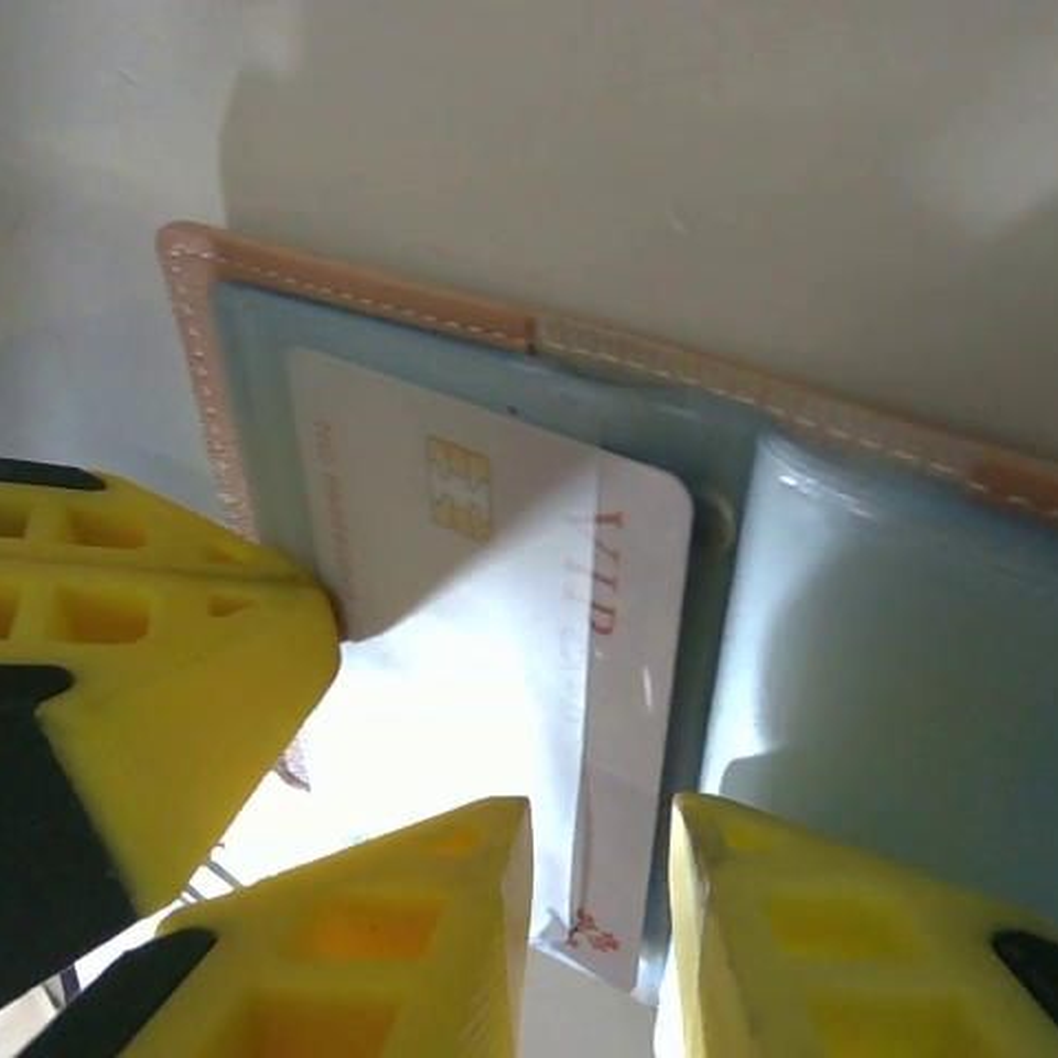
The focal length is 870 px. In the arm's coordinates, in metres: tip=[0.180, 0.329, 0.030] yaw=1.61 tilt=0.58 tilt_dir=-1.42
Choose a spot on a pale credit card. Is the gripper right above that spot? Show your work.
Pale credit card: pixel (503, 560)
Going straight down, the gripper lands at: (661, 767)
Error right in the picture ≈ -0.023 m
Error up in the picture ≈ 0.021 m
Picture right, in the arm's axes = (cos(yaw), sin(yaw)) = (cos(1.61), sin(1.61)) = (-0.039, 0.999)
Picture up, in the arm's axes = (-sin(yaw), cos(yaw)) = (-0.999, -0.039)
Move = error right × picture right + error up × picture up = -0.023 × (-0.039, 0.999) + 0.021 × (-0.999, -0.039) = (-0.020, -0.024) m
Goal = tip + move = (0.180, 0.329) + (-0.020, -0.024) = (0.160, 0.305) m
Distance to move = √((-0.020)² + (-0.024)²) = 0.031 m
Lined up (within 0.02 m)? 0.031 ≥ 0.02, so no
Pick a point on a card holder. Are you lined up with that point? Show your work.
Card holder: pixel (1008, 671)
Going straight down, the gripper lands at: (661, 767)
Error right in the picture ≈ 0.032 m
Error up in the picture ≈ 0.029 m
Picture right, in the arm's axes = (cos(yaw), sin(yaw)) = (cos(1.61), sin(1.61)) = (-0.039, 0.999)
Picture up, in the arm's axes = (-sin(yaw), cos(yaw)) = (-0.999, -0.039)
Move = error right × picture right + error up × picture up = 0.032 × (-0.039, 0.999) + 0.029 × (-0.999, -0.039) = (-0.030, 0.031) m
Goal = tip + move = (0.180, 0.329) + (-0.030, 0.031) = (0.150, 0.360) m
Distance to move = √((-0.030)² + 0.031²) = 0.043 m
Lined up (within 0.02 m)? 0.043 ≥ 0.02, so no
